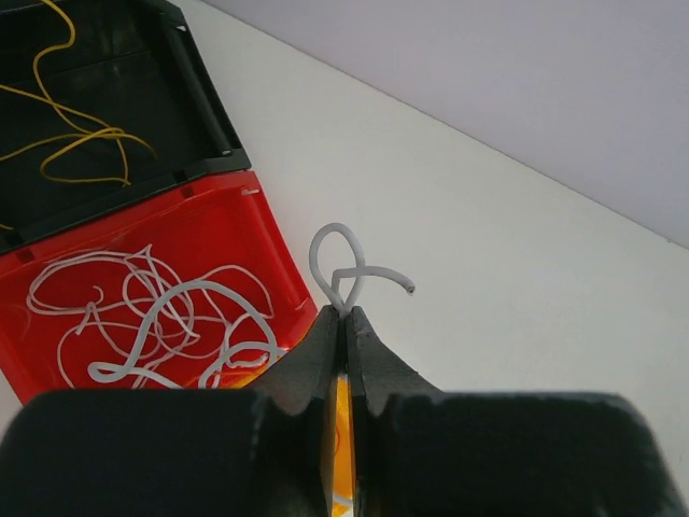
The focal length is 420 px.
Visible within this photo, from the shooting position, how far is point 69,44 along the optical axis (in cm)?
25.0

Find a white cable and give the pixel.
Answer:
[334, 232]

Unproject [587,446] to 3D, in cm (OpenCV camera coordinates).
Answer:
(1.7, 1.3, 3.0)

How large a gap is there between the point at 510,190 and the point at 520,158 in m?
0.034

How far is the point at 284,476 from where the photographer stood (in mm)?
44

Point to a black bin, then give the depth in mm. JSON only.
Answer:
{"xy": [194, 75], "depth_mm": 286}

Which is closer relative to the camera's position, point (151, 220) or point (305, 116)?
point (151, 220)

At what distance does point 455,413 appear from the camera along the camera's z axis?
32 millimetres

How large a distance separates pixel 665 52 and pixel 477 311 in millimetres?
261

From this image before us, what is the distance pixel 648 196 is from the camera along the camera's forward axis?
0.460 meters

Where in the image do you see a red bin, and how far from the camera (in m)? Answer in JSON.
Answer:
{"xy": [215, 232], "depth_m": 0.327}

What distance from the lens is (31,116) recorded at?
0.918 feet

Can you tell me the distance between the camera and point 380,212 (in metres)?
0.392

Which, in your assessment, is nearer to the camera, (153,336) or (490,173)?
(153,336)

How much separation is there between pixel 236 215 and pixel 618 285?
0.483 metres

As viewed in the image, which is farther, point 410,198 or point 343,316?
point 410,198

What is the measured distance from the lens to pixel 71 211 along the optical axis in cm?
22.5

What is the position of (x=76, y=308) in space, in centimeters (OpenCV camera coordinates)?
(-18.5, 3.0, 28.6)

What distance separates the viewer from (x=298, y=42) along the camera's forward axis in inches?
13.76

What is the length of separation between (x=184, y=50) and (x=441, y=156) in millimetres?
249
